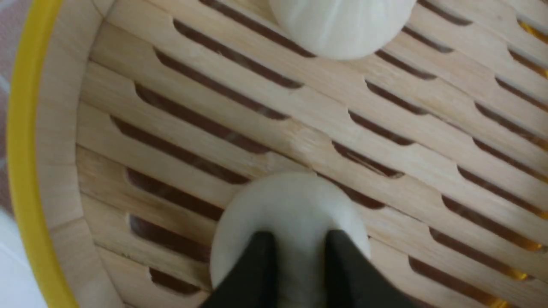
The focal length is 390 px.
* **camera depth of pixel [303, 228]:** 114 mm.
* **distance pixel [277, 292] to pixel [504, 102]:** 126 mm.
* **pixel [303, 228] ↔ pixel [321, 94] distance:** 60 mm.
